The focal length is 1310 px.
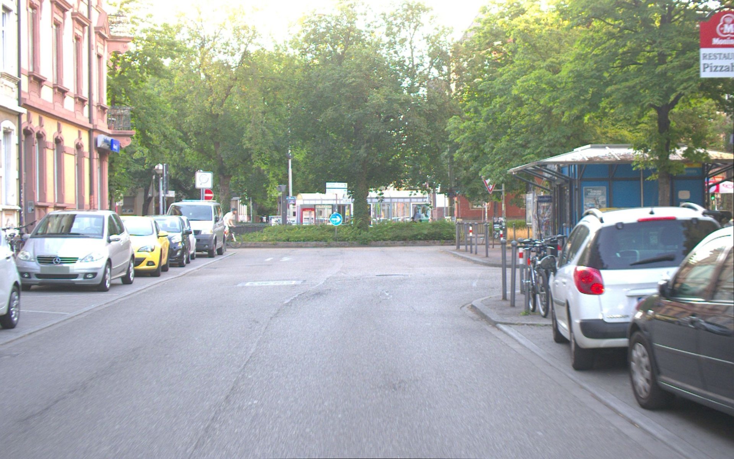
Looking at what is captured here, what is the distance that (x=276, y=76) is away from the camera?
210 ft

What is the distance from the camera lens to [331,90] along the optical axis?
6422 cm

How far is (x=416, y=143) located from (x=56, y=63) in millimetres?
24687

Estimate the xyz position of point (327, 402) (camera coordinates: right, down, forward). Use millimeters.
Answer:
(-302, 1420, 10552)

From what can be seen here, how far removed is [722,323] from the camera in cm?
840

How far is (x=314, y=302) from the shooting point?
21.5m

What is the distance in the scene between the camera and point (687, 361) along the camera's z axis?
9089 millimetres

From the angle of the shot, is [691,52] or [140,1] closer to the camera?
[691,52]

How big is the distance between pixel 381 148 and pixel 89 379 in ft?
164

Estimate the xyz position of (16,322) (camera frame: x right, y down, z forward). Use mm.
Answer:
(-4550, 1264, 17116)

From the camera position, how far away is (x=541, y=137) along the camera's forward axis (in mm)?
45984

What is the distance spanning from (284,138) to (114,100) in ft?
44.2

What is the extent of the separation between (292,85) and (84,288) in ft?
125

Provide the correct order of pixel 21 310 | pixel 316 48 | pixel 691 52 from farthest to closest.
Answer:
pixel 316 48 > pixel 691 52 > pixel 21 310

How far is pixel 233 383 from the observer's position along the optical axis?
1151cm

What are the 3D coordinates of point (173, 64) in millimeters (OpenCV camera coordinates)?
(-7942, -6648, 54553)

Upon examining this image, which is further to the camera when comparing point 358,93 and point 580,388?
point 358,93

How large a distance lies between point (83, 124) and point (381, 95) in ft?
71.0

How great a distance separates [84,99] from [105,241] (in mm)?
20197

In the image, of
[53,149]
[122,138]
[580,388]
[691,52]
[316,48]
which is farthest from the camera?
[316,48]

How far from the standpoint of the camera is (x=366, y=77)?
6069 centimetres

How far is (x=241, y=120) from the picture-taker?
64.2 meters
